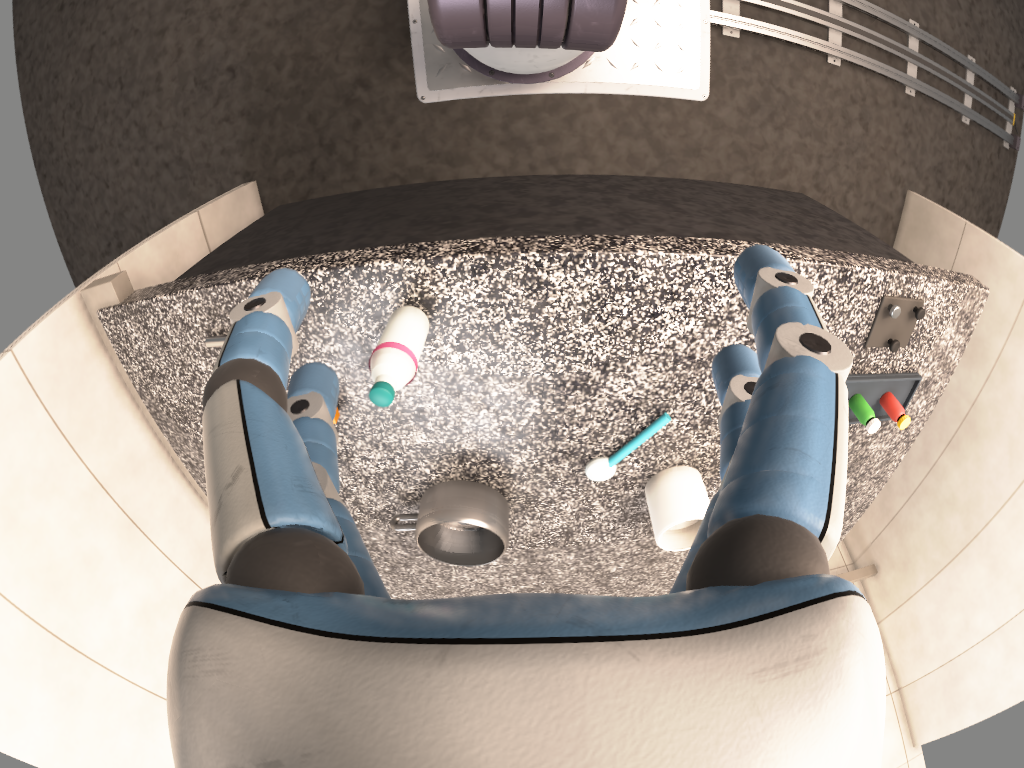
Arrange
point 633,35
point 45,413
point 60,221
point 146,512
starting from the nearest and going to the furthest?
point 633,35, point 45,413, point 146,512, point 60,221

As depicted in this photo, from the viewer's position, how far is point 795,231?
31.90 inches

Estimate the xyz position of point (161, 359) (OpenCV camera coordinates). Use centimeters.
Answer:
(-69.7, -4.9, 67.3)

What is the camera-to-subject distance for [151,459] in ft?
2.655

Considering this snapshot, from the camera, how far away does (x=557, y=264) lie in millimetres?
570

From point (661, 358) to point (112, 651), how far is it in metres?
1.295

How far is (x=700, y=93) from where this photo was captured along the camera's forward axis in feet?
1.343

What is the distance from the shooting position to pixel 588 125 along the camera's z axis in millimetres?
1156

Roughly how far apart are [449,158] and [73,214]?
6.120 ft

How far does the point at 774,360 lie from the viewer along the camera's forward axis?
74mm

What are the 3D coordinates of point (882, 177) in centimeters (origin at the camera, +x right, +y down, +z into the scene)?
(143.2, -79.8, 112.3)

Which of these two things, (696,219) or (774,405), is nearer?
(774,405)

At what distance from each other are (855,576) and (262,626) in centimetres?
220.2

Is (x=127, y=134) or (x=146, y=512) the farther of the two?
(x=127, y=134)

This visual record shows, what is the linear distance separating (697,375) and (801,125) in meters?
1.161

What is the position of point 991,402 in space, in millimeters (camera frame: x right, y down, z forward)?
(1613, 62, 826)

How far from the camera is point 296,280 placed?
0.119 metres

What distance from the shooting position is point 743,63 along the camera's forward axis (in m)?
0.974

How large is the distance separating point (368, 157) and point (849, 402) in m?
1.464

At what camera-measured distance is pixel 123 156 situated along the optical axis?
3.570 feet

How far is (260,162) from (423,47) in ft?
3.856

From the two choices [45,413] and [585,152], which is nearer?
[45,413]

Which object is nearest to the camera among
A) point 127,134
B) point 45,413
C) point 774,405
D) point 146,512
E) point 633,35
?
point 774,405
